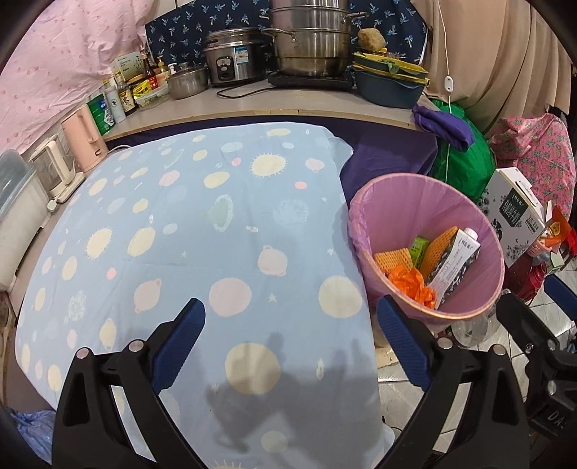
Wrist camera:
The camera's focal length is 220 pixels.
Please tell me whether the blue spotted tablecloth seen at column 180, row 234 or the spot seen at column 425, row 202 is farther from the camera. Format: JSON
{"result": "spot seen at column 425, row 202"}

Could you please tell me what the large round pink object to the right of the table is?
It is a pink plastic tub holding several small items.

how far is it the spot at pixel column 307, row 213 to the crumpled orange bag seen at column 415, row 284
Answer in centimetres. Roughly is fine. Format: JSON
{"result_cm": 18}

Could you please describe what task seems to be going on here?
The gripper seems to be getting ready to move small household items between a container and the table.

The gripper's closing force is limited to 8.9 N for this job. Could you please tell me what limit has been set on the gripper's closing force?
The closing force is limited to 8.9 N.

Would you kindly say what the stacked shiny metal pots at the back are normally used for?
Cooking or steaming food.

